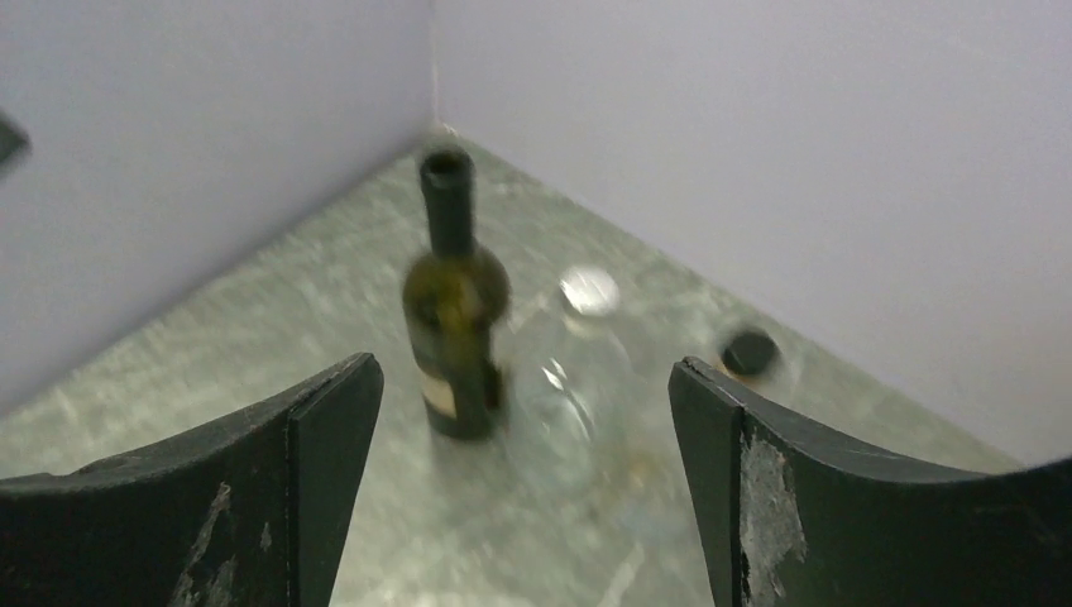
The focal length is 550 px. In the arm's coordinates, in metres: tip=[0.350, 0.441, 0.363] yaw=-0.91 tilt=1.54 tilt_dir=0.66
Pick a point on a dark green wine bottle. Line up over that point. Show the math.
Dark green wine bottle: pixel (455, 290)
Spot straight below the gripper: (502, 603)
Gap right in the image: about -0.041 m
Gap up in the image: about 0.142 m
Image right, in the arm's axes = (cos(yaw), sin(yaw)) = (cos(-0.91), sin(-0.91)) = (0.614, -0.790)
Image up, in the arm's axes = (-sin(yaw), cos(yaw)) = (0.790, 0.614)
Move = gap right * image right + gap up * image up = -0.041 * (0.614, -0.790) + 0.142 * (0.790, 0.614) = (0.087, 0.120) m
Goal = tip + move = (0.350, 0.441) + (0.087, 0.120) = (0.437, 0.561) m
Distance to move = sqrt(0.087^2 + 0.120^2) = 0.148 m
Lined up before moving (within 0.02 m)? 0.148 >= 0.02, so no
